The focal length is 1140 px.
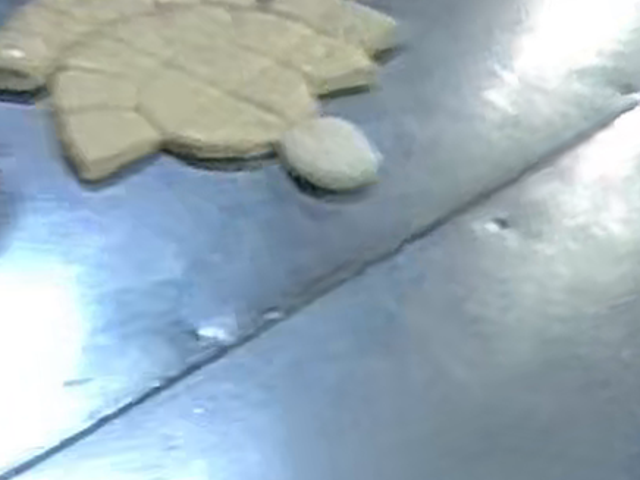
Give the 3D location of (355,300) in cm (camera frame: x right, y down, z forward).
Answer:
(2.2, 3.7, 70.0)

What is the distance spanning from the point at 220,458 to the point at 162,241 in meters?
0.167

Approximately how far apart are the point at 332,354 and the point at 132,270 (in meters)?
0.137

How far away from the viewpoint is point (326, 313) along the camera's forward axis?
2.268 ft

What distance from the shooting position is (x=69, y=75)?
2.662 feet

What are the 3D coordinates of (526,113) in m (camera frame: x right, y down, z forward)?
(0.159, -0.098, 0.869)

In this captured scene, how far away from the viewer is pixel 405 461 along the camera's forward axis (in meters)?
0.621

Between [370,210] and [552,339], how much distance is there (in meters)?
0.150

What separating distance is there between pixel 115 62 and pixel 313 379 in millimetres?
305

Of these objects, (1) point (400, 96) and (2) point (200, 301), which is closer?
(2) point (200, 301)

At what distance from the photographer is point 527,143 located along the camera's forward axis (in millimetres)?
834

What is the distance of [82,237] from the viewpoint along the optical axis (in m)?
0.730

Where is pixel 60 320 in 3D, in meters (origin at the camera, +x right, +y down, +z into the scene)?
(-0.149, 0.047, 0.676)

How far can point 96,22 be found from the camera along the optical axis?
0.884 m

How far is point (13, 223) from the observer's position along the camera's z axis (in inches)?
28.90

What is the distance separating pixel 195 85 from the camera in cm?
81.9

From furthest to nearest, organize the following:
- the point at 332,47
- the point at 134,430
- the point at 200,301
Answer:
1. the point at 332,47
2. the point at 200,301
3. the point at 134,430

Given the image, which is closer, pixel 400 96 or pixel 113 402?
pixel 113 402

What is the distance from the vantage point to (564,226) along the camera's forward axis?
2.541 feet

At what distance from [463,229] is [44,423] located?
0.295m

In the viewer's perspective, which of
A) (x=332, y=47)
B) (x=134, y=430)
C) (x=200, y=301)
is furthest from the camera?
(x=332, y=47)

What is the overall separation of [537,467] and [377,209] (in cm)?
21.6

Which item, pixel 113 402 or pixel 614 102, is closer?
pixel 113 402
